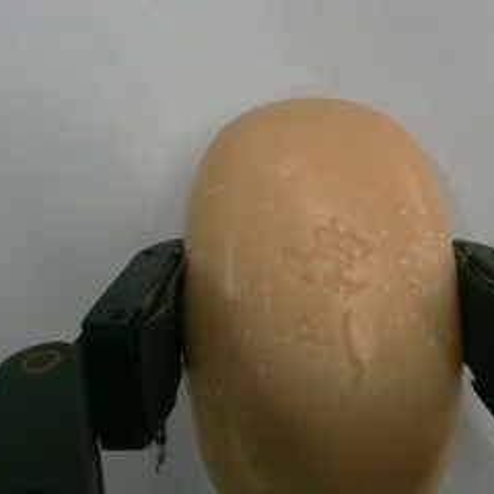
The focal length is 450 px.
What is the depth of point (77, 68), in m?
0.12
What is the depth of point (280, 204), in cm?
8.1
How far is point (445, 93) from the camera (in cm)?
12.1
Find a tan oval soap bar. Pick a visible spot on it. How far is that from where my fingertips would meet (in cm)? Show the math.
Where the fingertips would meet: pixel (316, 272), depth ≈ 11.2 cm
Tan oval soap bar: pixel (322, 328), depth ≈ 7.5 cm
Forward = object depth - fingertip depth = 7.5 - 11.2 = -3.7 cm
Right of the fingertips ≈ -0.2 cm
Down from the fingertips ≈ 0.7 cm
Straight-line distance = √(forward² + right² + down²) = √((-3.7)² + (-0.2)² + 0.7²) = 3.8 cm
